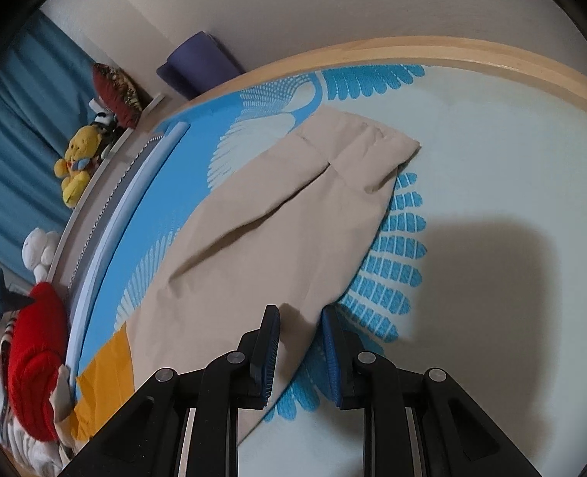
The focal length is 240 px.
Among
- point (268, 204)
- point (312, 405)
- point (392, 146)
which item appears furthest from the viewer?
point (268, 204)

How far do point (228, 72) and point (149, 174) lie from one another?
54.2 centimetres

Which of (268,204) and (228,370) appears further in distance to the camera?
(268,204)

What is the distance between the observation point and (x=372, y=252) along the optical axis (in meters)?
0.116

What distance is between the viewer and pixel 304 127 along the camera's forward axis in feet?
0.638

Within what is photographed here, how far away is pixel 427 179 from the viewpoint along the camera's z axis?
116 millimetres

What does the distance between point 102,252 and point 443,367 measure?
59.4 cm

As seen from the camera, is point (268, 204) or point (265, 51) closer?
point (268, 204)

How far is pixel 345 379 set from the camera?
0.068 meters

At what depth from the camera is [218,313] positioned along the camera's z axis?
0.150m

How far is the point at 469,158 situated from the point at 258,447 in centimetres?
20.4

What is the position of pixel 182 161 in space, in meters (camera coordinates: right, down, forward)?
(-0.195, -0.136, 0.366)

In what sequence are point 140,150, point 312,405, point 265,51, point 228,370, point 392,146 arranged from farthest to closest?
point 140,150, point 265,51, point 392,146, point 312,405, point 228,370

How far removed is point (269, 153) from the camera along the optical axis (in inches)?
7.81

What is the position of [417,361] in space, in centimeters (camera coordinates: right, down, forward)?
(5.2, 5.1, 7.9)

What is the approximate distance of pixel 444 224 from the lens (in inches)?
3.93

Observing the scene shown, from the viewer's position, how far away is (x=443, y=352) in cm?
7.5

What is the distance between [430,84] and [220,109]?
1.147 feet

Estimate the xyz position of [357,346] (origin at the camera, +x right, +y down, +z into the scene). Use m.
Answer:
(0.025, 0.042, 0.083)

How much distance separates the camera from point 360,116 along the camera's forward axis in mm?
167

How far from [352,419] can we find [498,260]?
0.099 metres

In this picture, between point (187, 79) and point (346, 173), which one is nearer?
point (346, 173)

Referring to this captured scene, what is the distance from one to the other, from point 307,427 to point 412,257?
0.317ft
